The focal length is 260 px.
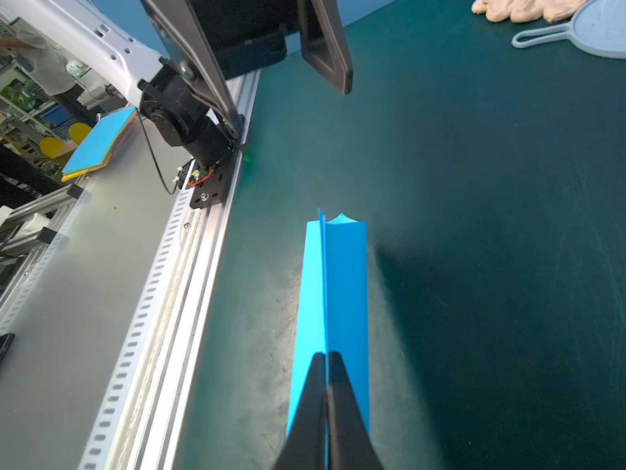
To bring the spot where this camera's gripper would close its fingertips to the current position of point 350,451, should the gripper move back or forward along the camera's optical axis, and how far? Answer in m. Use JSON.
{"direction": "back", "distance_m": 0.035}

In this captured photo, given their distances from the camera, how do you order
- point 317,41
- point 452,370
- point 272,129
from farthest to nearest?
point 272,129, point 452,370, point 317,41

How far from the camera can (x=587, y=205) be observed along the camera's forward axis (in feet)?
0.711

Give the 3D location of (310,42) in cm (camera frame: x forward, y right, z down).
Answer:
(16.0, -0.2, -11.2)

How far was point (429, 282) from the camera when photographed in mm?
241

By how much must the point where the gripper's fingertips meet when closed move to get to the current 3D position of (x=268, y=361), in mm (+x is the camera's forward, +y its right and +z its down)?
(175, -47, 72)

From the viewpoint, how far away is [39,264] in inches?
24.16

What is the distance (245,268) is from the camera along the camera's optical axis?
34.7cm

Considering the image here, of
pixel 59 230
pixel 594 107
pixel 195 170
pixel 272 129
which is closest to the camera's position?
pixel 594 107

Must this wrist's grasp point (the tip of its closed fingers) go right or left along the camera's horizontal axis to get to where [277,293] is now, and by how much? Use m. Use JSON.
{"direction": "left", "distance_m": 0.043}

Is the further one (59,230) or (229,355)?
(59,230)

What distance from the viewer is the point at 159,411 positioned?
296 mm

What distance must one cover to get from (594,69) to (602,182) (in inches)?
5.71

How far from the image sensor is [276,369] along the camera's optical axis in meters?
0.265

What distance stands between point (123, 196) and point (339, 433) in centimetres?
70.8

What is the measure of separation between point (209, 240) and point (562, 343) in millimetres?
403

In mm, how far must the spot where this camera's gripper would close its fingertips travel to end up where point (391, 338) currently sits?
156

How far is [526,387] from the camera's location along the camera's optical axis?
182mm

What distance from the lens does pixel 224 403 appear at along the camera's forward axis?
0.271 m

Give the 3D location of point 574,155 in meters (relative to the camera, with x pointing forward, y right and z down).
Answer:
(0.240, 0.245, -0.069)

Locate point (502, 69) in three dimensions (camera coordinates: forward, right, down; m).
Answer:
(0.324, 0.243, -0.197)

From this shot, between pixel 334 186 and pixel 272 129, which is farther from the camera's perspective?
pixel 272 129

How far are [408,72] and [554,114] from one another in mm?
206

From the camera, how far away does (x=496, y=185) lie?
25.7 cm

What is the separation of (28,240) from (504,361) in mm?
945

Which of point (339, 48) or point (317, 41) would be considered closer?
point (339, 48)

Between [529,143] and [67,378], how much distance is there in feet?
2.105
